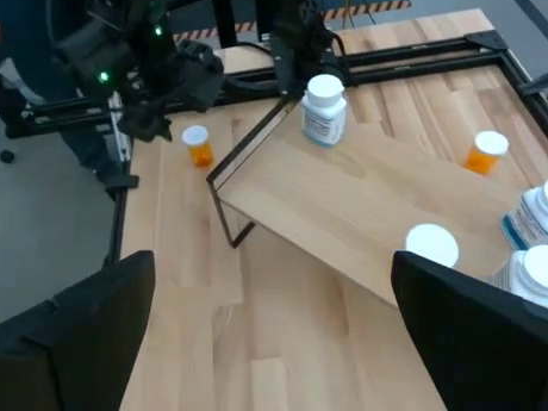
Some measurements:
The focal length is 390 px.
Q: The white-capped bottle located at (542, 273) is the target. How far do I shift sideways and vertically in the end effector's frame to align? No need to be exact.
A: 23 cm to the right, then 11 cm down
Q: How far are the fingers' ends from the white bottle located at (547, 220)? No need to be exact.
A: approx 35 cm
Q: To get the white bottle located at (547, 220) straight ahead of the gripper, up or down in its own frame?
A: down
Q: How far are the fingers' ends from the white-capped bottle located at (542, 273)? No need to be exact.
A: approx 30 cm
